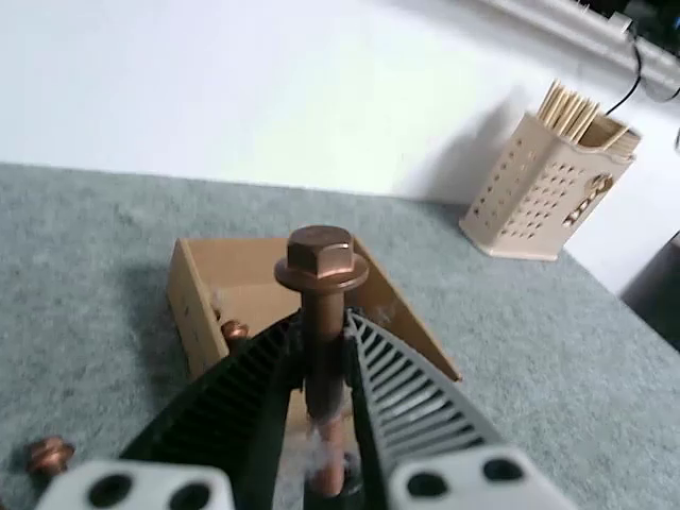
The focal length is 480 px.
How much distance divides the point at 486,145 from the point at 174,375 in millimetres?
509

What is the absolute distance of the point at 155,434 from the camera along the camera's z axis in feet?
0.29

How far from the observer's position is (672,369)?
557 mm

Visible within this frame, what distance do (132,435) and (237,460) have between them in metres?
0.21

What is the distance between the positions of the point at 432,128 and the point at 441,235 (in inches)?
5.22

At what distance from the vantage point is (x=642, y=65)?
614 mm

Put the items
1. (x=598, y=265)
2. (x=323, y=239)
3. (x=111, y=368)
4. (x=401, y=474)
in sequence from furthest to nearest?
1. (x=598, y=265)
2. (x=111, y=368)
3. (x=323, y=239)
4. (x=401, y=474)

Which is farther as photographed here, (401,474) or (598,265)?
(598,265)

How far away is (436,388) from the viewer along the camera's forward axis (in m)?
0.10

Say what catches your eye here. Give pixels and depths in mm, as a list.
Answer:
- loose bolt (48, 455): 225 mm
- copper bolt (322, 287): 108 mm

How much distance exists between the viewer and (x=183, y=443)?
0.294 feet

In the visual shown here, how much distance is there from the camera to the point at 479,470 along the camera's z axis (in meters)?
0.07

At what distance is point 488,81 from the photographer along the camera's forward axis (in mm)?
574

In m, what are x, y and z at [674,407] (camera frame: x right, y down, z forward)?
(0.345, 0.160, 0.495)

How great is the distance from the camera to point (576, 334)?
0.54 meters

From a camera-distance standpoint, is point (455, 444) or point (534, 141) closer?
point (455, 444)

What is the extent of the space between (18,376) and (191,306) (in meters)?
0.10

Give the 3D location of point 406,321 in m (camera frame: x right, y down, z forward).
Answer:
(0.050, 0.051, 0.359)
